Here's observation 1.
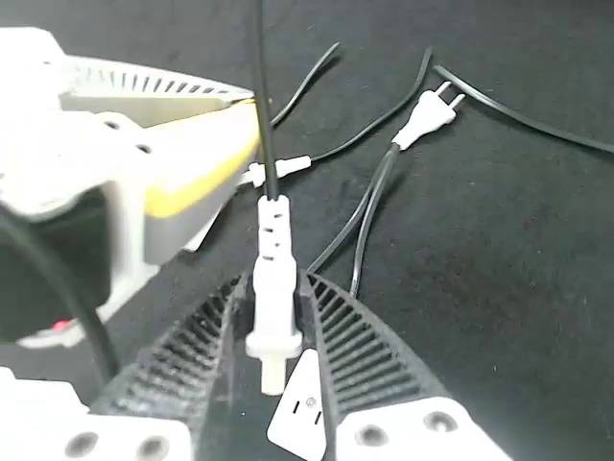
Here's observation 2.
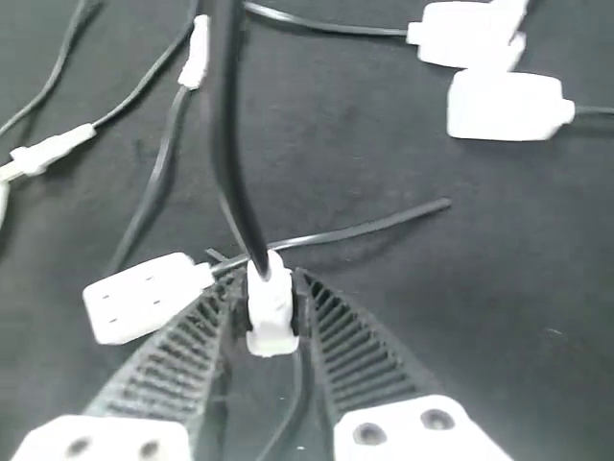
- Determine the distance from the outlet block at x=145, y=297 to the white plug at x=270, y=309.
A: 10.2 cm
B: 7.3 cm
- A
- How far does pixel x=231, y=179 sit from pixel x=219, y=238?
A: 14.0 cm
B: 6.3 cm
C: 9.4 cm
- A
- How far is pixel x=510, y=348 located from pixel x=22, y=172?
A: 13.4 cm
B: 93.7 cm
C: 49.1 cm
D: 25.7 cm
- D
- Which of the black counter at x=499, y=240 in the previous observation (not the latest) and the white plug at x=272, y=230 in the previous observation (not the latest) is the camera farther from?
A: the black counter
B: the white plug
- A
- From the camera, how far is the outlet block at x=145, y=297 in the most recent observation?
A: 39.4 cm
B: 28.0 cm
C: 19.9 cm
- C
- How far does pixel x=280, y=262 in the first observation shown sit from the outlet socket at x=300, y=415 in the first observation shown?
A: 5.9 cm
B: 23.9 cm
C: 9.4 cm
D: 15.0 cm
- D
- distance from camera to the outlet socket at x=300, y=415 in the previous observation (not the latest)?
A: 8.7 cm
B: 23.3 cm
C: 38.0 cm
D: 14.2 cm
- B
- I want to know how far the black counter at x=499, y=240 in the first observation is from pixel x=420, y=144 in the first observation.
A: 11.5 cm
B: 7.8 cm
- B
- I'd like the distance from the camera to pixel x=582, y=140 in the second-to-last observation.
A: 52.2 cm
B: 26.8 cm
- B
